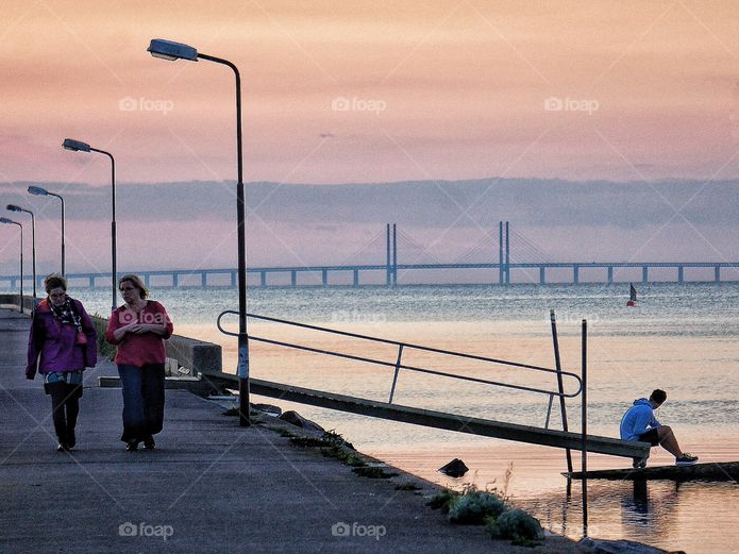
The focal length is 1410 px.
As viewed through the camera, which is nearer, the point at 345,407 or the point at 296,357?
the point at 345,407

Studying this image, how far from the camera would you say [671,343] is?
7481 cm

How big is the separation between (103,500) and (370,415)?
956cm

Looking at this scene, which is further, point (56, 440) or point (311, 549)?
point (56, 440)

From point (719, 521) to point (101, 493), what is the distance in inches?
358

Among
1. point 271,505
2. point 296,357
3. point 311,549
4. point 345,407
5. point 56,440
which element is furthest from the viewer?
point 296,357

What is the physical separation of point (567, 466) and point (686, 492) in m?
3.15

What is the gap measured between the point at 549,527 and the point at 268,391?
5.68 meters

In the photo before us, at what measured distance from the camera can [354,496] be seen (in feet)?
40.3

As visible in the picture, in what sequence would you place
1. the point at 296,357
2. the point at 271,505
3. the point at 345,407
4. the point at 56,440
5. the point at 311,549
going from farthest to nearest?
the point at 296,357 > the point at 345,407 > the point at 56,440 > the point at 271,505 > the point at 311,549

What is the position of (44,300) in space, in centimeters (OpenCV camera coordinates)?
(-348, 25, 1504)

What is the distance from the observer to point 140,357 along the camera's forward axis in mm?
14849

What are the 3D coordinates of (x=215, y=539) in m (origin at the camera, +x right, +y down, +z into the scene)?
(-1.11, 1.89, 10.13)

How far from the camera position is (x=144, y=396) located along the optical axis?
15.0 metres

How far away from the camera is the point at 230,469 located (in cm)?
1390

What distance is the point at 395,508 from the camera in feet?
38.1

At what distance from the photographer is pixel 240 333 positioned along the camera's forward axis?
18.6 m

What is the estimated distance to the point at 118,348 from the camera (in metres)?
15.2

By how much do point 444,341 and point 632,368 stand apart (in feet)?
72.8

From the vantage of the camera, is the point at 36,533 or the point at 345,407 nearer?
the point at 36,533

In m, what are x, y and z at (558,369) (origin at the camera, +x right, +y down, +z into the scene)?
(3.17, 1.55, 23.76)

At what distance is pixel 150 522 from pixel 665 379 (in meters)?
40.6

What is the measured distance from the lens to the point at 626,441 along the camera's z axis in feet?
70.7
